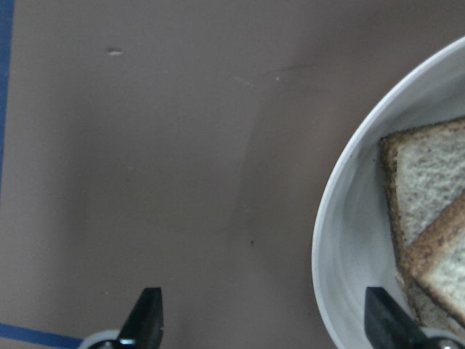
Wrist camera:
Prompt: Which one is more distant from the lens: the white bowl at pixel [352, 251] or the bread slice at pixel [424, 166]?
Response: the white bowl

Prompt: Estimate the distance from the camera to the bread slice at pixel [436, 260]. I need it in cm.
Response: 14.6 centimeters

